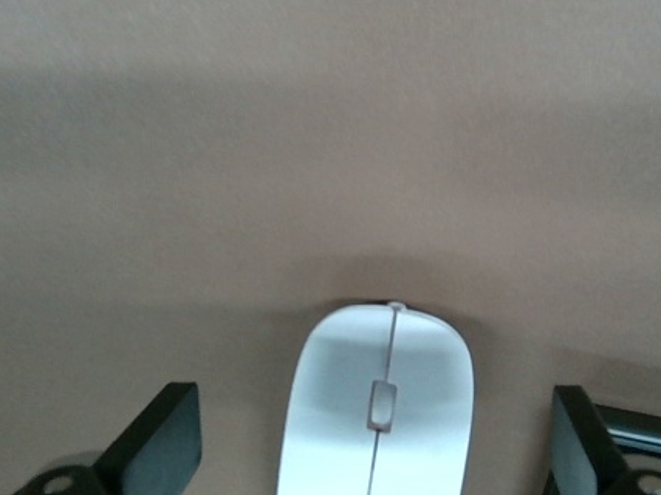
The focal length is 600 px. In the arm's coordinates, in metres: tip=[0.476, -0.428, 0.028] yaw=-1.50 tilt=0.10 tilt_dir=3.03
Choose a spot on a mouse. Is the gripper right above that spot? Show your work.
Mouse: pixel (375, 443)
Spot straight below the gripper: (379, 394)
Gap right in the picture ≈ -0.002 m
Gap up in the picture ≈ -0.015 m
Picture right, in the arm's axes = (cos(yaw), sin(yaw)) = (cos(-1.50), sin(-1.50)) = (0.071, -0.997)
Picture up, in the arm's axes = (-sin(yaw), cos(yaw)) = (0.997, 0.071)
Move = gap right * picture right + gap up * picture up = -0.002 * (0.071, -0.997) + (-0.015) * (0.997, 0.071) = (-0.015, 0.001) m
New position = tip + move = (0.476, -0.428) + (-0.015, 0.001) = (0.461, -0.427) m
Distance to move = sqrt((-0.015)^2 + 0.001^2) = 0.015 m
Lined up (within 0.02 m)? 0.015 < 0.02, so yes
